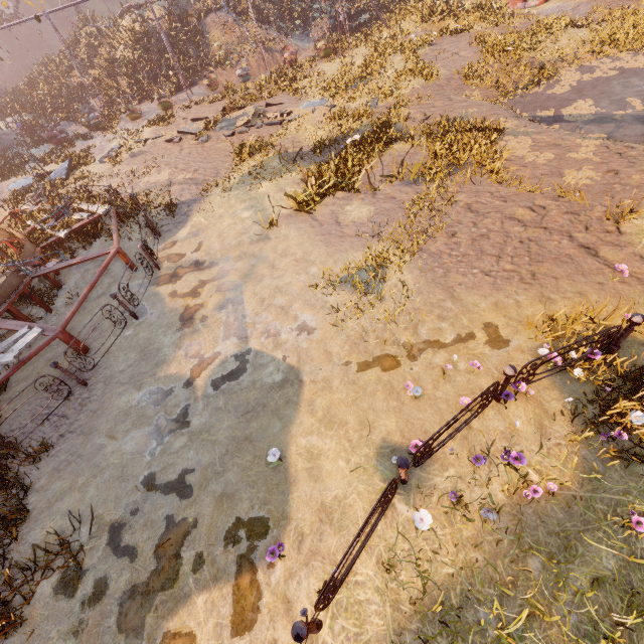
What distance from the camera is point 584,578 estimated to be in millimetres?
3781

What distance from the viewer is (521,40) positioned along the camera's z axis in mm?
14711

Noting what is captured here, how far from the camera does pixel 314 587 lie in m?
4.16

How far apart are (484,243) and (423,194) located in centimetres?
256

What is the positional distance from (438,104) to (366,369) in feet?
41.0

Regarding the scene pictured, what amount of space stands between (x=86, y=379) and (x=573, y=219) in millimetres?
11771

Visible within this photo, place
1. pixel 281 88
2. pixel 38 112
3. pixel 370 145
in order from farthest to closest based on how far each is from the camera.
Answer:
pixel 38 112
pixel 281 88
pixel 370 145

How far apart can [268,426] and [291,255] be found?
478cm

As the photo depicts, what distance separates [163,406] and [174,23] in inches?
1334

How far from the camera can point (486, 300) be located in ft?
21.2

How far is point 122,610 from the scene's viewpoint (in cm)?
450

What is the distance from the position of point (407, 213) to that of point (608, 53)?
13647mm

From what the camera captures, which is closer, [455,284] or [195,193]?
[455,284]

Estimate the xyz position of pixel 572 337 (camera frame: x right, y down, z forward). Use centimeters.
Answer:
(432, 27, 556)

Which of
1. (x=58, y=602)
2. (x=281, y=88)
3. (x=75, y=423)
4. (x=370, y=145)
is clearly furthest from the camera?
(x=281, y=88)

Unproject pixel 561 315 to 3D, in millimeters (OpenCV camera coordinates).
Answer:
(4364, -119, 5855)

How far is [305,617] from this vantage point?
157 inches

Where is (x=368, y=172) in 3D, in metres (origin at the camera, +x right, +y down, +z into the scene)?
(1.39, -4.44, 9.58)

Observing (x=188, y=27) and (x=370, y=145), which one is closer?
(x=370, y=145)

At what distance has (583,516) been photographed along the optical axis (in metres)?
4.11

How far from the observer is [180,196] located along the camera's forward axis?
12.3 metres

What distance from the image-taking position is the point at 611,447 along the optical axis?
4.32 meters

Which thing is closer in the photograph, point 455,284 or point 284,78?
point 455,284
